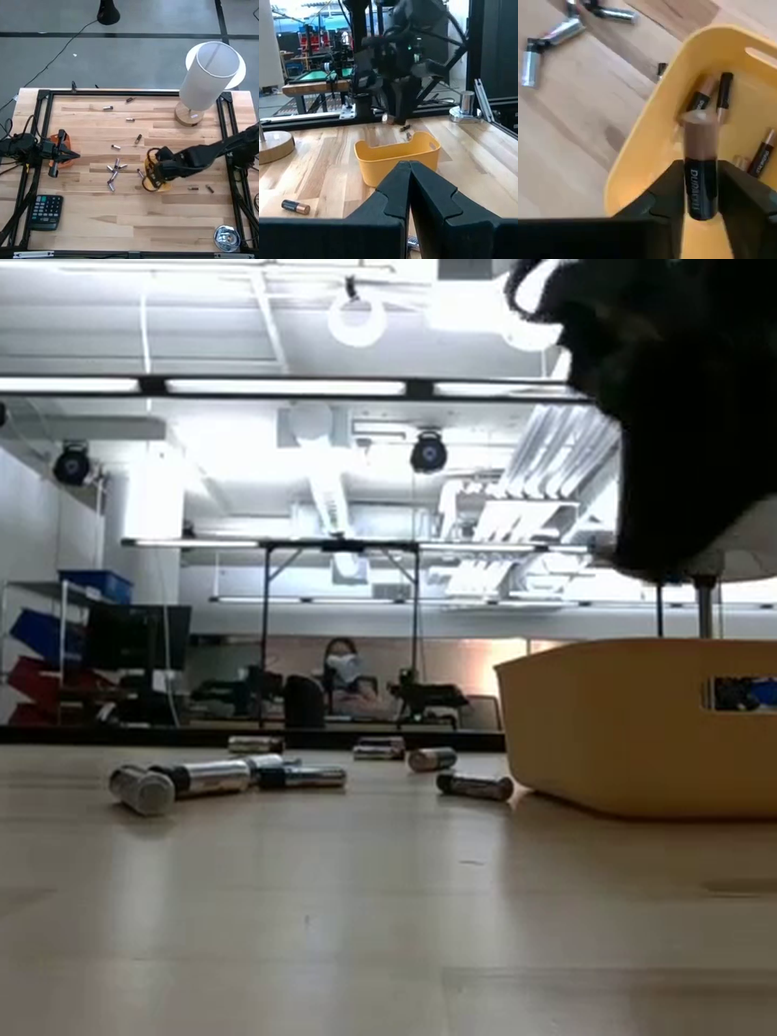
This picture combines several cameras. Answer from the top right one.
What is the distance between the camera and the battery at [700, 167]? Say it as you would aloud. eight centimetres
What's the z-distance of pixel [595, 66] from the camera? Say it as you would aloud. twenty-four centimetres
Of the two, pixel [643, 202] and pixel [693, 101], which one is farther back? pixel [693, 101]
Which is the more distant of pixel [596, 105] and pixel [742, 223]? pixel [596, 105]
What's the camera depth reading for pixel [758, 220]? Say it as you would aloud. six centimetres
If I drew a straight line from pixel [595, 66] to pixel [742, 223], how long would it be? Say it as you would aloud. twenty-one centimetres
